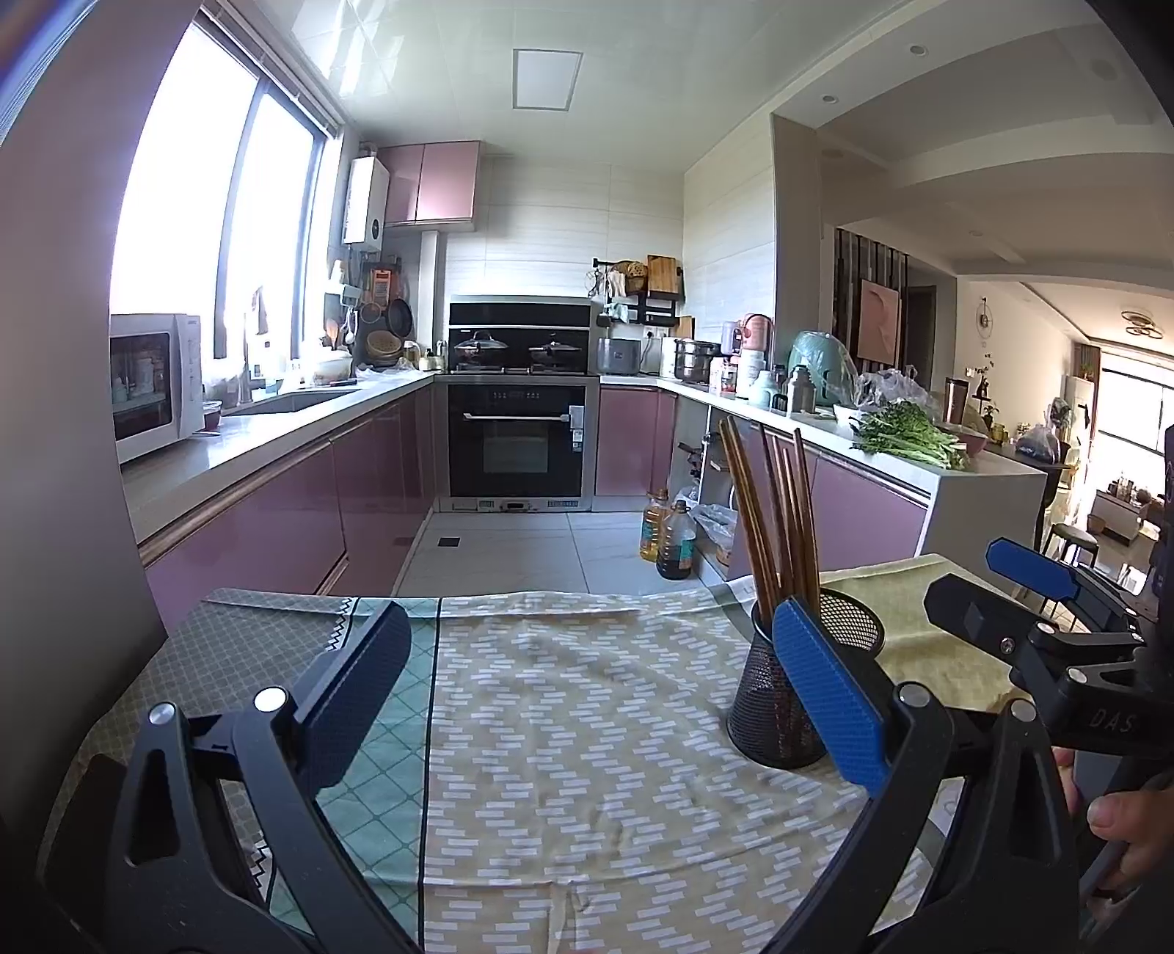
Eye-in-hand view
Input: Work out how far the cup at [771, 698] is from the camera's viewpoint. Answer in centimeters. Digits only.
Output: 23.5
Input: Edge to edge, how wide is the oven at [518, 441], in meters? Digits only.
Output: 0.886
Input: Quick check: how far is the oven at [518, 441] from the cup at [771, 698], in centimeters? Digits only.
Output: 234.9
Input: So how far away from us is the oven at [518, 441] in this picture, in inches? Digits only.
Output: 98.6
